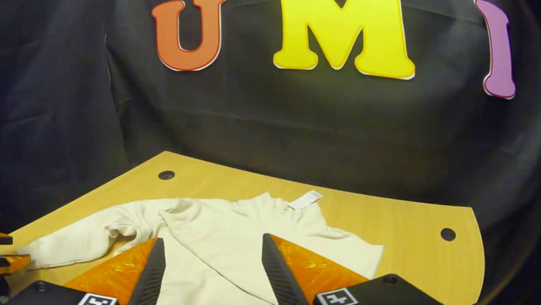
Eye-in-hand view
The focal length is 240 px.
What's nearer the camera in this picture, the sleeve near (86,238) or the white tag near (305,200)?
The sleeve sits closer.
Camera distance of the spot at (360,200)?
That's 61.6 centimeters.
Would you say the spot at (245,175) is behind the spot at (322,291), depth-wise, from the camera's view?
Yes.
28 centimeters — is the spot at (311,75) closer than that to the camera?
No.
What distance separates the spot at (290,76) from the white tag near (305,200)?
Somewhere around 36.9 centimeters.
